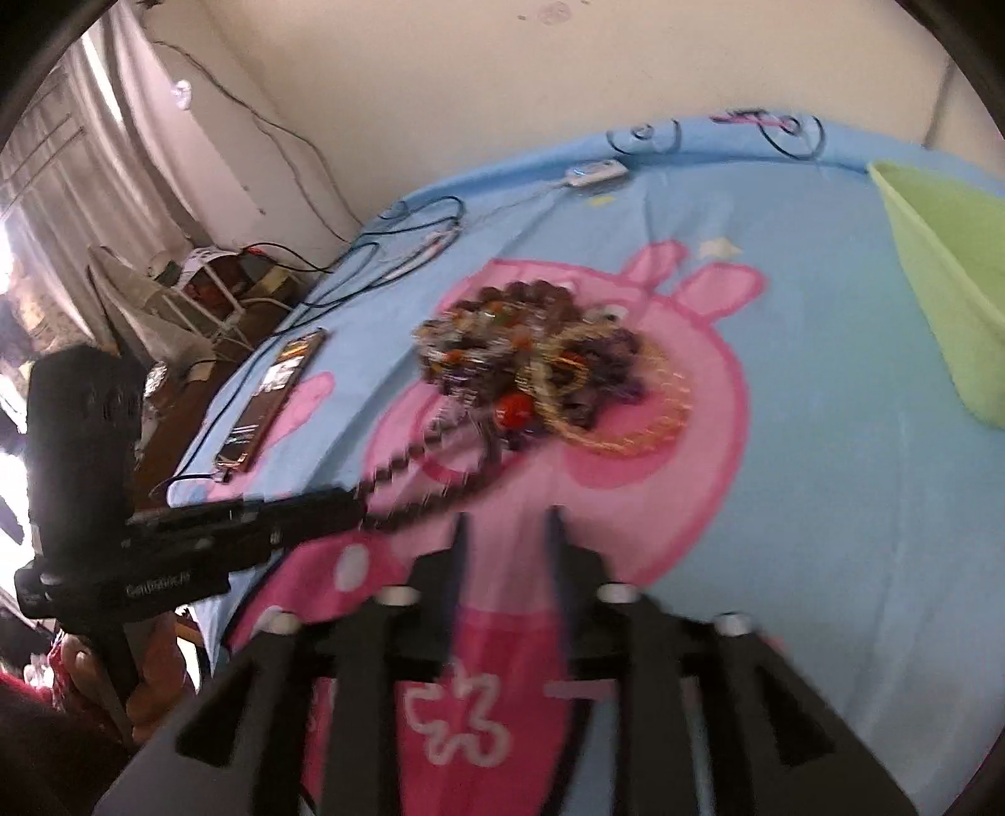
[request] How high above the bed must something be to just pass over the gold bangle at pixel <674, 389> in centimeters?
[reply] roughly 1.7 centimeters
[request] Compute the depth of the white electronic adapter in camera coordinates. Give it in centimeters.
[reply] roughly 32.2 centimeters
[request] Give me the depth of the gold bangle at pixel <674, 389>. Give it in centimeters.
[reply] roughly 14.1 centimeters
